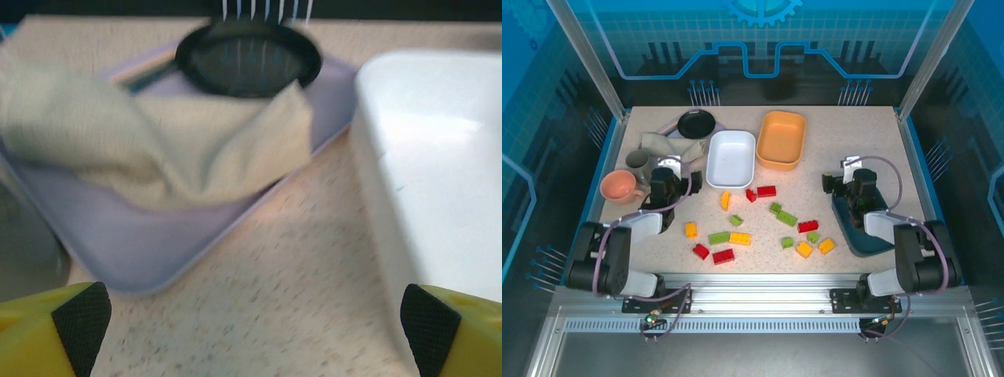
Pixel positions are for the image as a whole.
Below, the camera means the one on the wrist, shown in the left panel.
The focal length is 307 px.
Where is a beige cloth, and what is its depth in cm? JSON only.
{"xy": [196, 149], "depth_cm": 22.0}
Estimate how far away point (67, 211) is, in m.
0.216
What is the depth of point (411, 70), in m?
0.240
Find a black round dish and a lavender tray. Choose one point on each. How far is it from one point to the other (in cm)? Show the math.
Black round dish: at (247, 59), depth: about 32.4 cm
Lavender tray: at (157, 251), depth: about 20.1 cm
Gap across the image: about 18.8 cm
Depth gap = 32.4 - 20.1 = 12.3 cm
Total distance = sqrt(gap across the image^2 + depth gap^2) = sqrt(18.8^2 + 12.3^2) = 22.5 cm
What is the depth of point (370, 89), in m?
0.241
